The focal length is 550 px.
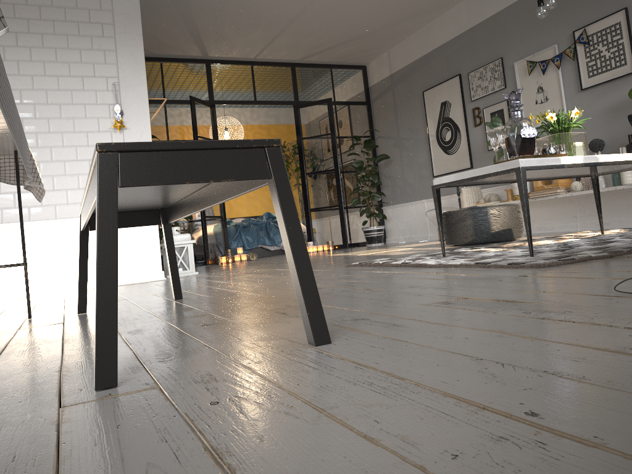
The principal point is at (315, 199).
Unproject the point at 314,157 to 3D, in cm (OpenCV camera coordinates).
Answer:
(-2, -65, 843)

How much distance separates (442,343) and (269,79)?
7.75 m

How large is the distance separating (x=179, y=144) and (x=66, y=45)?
411 cm

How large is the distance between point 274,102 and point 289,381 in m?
7.76

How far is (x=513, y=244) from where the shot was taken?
395 cm

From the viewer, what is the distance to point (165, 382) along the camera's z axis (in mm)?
972

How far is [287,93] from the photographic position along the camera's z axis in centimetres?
854

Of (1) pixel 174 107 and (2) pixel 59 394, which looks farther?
(1) pixel 174 107

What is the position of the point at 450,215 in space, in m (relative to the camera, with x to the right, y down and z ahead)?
(1.25, 0.14, 5.06)

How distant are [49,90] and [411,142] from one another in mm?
5143

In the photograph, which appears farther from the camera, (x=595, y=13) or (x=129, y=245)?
(x=595, y=13)

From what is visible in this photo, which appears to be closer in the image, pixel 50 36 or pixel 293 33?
pixel 50 36

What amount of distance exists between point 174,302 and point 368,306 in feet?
3.84

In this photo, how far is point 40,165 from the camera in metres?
4.44

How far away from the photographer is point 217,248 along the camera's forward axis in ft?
24.9

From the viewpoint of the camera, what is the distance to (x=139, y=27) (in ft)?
16.0

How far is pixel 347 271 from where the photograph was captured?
133 inches

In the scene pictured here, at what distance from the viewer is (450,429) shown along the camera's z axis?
610 mm

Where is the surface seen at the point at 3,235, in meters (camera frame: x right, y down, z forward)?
(-2.46, 0.28, 4.30)

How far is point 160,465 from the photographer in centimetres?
59

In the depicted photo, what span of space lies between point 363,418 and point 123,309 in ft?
6.59

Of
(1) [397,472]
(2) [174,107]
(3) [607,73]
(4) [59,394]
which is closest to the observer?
(1) [397,472]

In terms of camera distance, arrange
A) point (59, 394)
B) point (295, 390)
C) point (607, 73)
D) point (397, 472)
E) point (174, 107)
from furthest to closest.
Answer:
point (174, 107), point (607, 73), point (59, 394), point (295, 390), point (397, 472)
